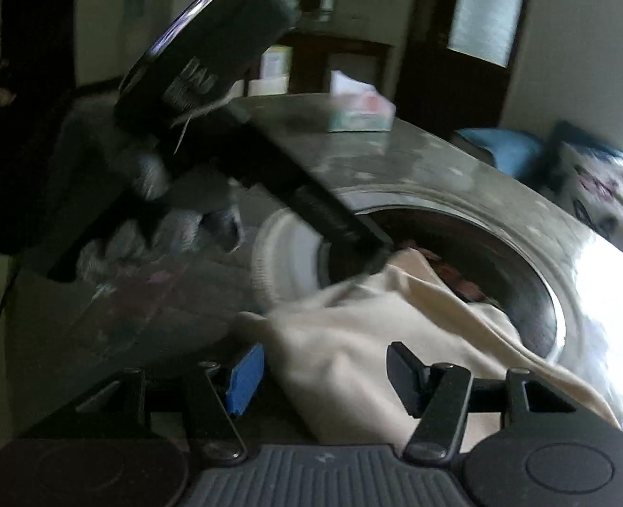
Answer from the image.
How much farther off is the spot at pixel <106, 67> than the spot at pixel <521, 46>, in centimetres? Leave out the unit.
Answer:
192.7
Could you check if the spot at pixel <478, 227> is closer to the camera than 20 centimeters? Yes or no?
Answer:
no
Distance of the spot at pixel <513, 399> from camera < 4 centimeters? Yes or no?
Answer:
no
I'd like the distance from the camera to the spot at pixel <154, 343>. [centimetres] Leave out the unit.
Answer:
20.0
